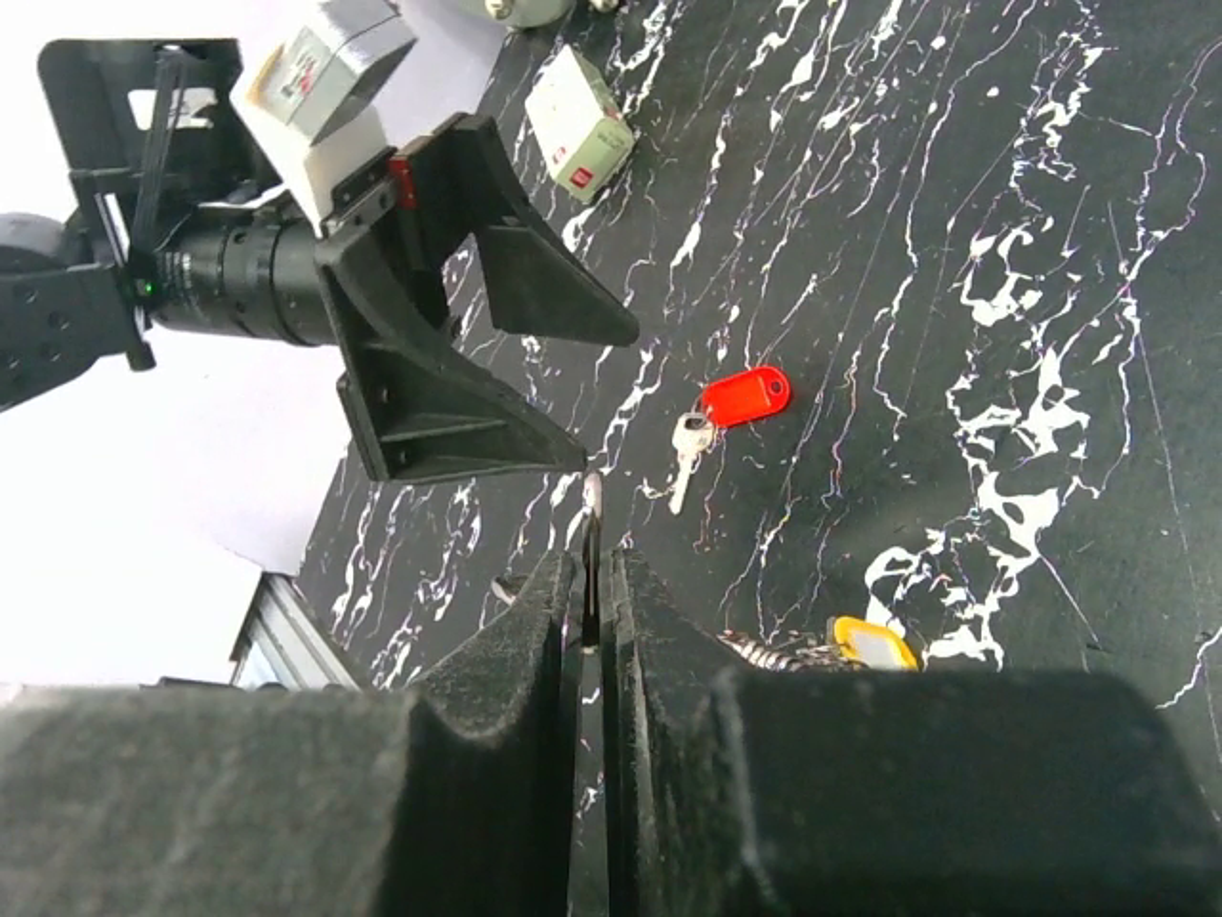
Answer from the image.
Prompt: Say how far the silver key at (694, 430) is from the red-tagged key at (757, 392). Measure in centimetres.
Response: Around 4.8 centimetres.

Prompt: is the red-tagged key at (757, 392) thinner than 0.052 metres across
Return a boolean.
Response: true

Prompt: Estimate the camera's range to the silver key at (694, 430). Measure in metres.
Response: 0.386 metres, roughly.

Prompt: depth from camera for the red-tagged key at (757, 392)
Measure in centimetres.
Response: That's 34.8 centimetres.

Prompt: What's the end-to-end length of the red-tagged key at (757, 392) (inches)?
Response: Maybe 1.7 inches.

